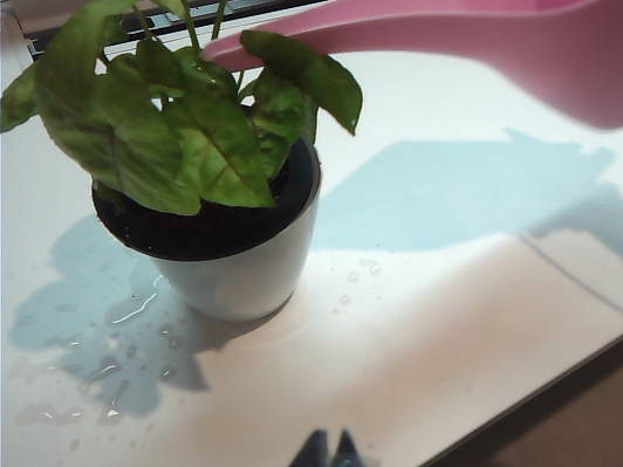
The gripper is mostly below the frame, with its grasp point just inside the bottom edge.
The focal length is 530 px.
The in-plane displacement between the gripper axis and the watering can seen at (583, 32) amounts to 12 cm to the right and 4 cm up.
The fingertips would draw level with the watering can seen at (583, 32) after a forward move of 25 cm.
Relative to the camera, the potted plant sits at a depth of 24 cm.
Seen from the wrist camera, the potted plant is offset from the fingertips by 8 cm to the left.
